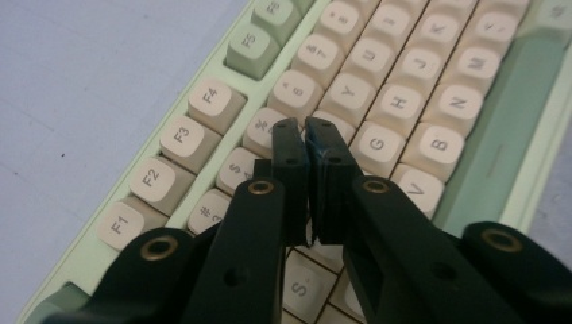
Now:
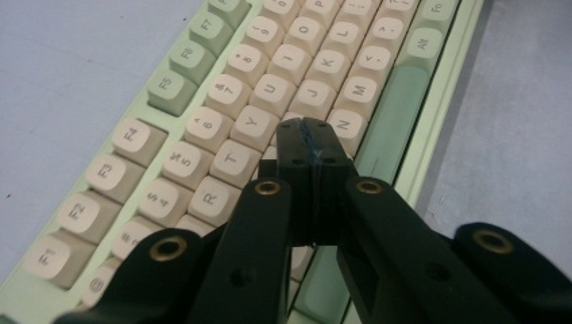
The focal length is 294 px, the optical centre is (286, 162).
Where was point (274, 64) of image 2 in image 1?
[373, 27]
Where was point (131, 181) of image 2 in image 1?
[207, 150]
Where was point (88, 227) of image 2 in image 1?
[162, 197]
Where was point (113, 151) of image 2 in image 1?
[188, 114]
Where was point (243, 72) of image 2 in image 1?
[338, 34]
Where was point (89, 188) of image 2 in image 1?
[161, 153]
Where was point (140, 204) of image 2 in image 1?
[220, 176]
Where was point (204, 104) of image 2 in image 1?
[290, 68]
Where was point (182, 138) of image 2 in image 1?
[264, 105]
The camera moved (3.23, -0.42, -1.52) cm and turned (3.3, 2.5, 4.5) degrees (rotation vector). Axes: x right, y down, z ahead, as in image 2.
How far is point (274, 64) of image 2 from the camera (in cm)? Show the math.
Same point in image 1: (373, 27)
Lens distortion: small
Corrected for the turn = (373, 27) rotated by (-3.3, -2.5, -4.5) degrees = (348, 43)
Parallax in x = 348 - 274 = 74 px
Pixels from centre = 348 - 286 = 62 px
Depth = (focal length * move right - pixels from centre * move ahead) / parallax = (294 * 3.23 - 62 * (-1.52)) / 74 = (949.62 - (-94.24)) / 74 = 1043.86 / 74 = 14.1 cm
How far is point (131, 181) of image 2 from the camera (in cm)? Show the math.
Same point in image 1: (207, 150)
Lens distortion: small
Corrected for the turn = (207, 150) rotated by (-3.3, -2.5, -4.5) degrees = (193, 174)
Parallax in x = 193 - 131 = 62 px
Pixels from centre = 193 - 286 = -93 px
Depth = (focal length * move right - pixels from centre * move ahead) / parallax = (294 * 3.23 - (-93) * (-1.52)) / 62 = (949.62 - 141.36) / 62 = 808.26 / 62 = 13.0 cm
